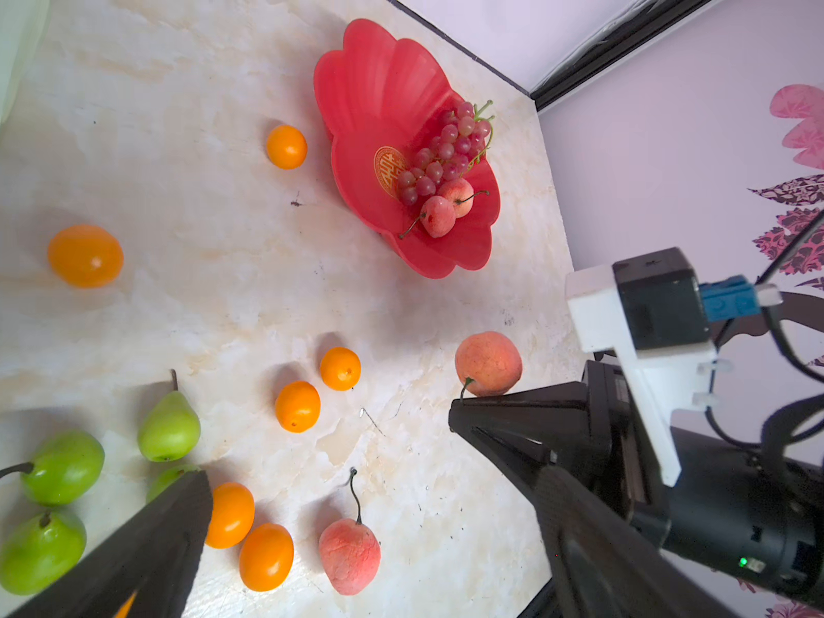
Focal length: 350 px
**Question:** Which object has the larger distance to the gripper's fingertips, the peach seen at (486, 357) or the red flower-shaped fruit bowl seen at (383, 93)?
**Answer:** red flower-shaped fruit bowl

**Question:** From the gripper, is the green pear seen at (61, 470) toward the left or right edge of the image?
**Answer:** left

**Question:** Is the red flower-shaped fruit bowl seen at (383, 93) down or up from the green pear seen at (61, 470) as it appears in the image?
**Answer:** up

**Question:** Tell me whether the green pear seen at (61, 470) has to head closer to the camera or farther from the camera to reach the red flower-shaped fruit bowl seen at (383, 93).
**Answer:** farther

